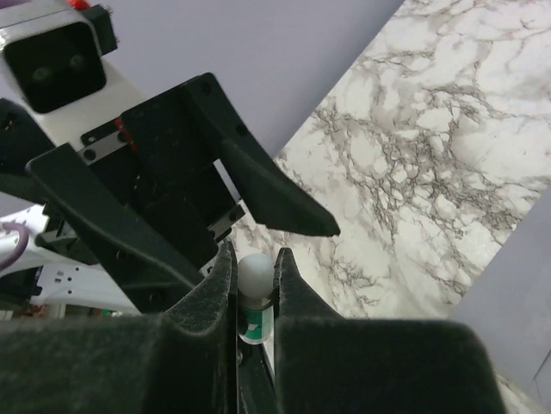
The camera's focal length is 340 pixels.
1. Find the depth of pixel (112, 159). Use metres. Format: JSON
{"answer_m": 0.183}
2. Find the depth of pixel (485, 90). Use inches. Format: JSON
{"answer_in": 18.3}
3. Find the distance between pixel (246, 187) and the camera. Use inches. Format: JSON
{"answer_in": 8.0}
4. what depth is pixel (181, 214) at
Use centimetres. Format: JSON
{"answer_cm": 20.0}
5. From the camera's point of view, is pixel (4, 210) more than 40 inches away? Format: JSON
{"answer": false}
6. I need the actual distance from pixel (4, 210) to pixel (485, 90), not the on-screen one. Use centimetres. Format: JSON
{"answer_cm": 86.1}
